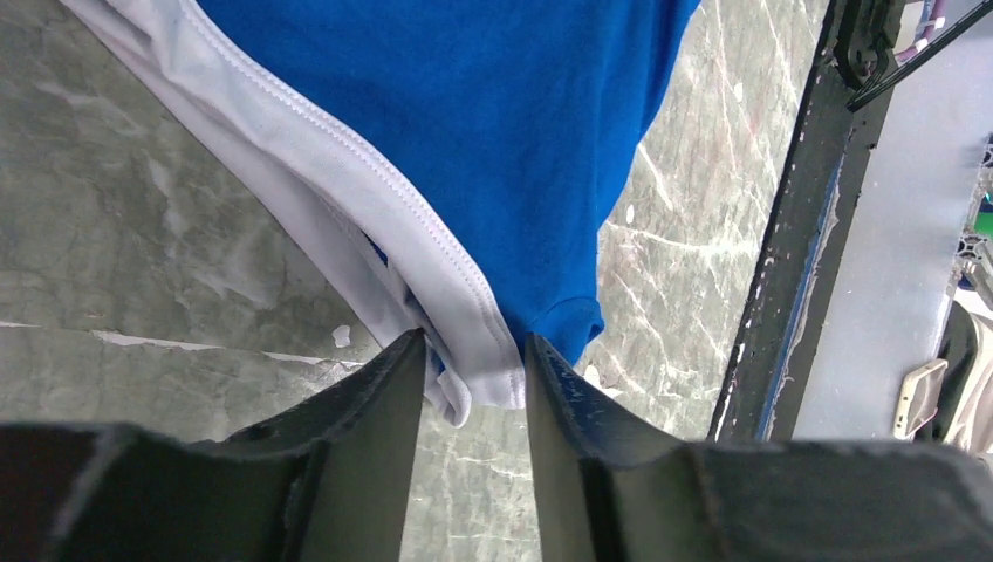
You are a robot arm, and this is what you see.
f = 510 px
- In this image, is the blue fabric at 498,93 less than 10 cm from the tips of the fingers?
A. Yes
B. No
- A
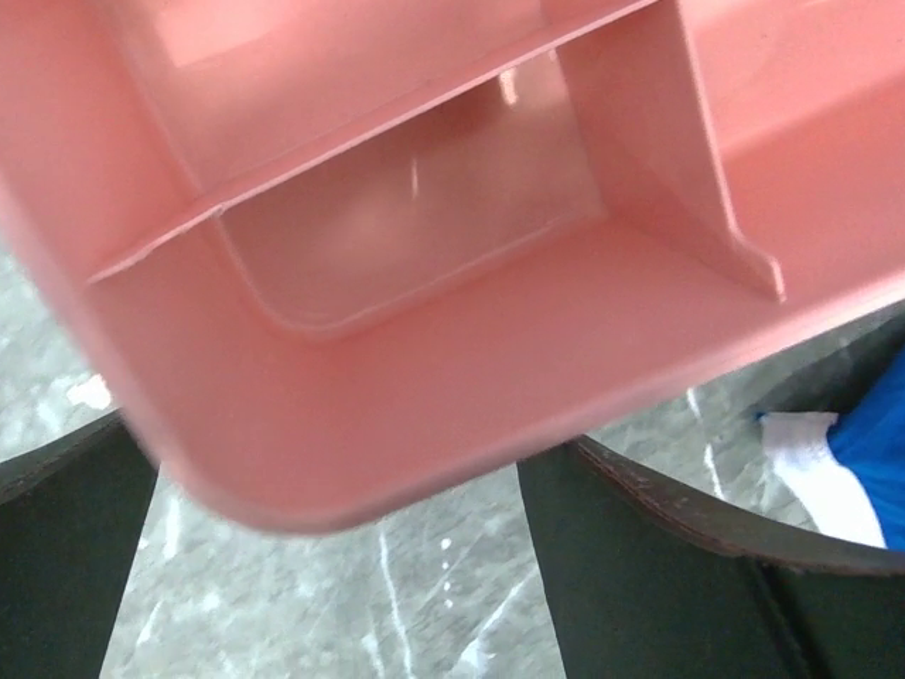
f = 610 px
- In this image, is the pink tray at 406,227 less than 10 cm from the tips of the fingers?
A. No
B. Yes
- B
